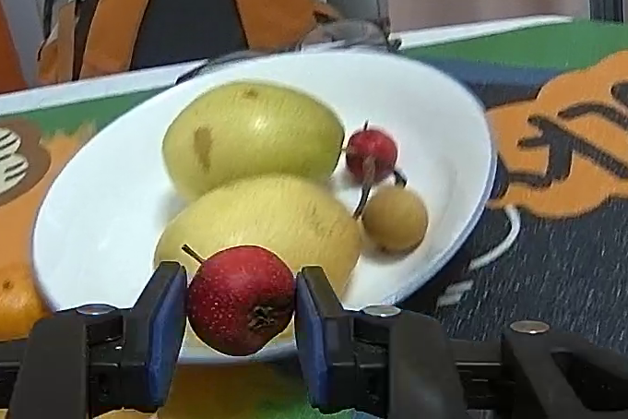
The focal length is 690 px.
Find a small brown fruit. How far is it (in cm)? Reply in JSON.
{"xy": [395, 221], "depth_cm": 26.0}
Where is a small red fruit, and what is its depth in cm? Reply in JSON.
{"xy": [240, 311], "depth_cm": 12.9}
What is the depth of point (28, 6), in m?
1.134
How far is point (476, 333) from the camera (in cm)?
23.3
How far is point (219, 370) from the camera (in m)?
0.254
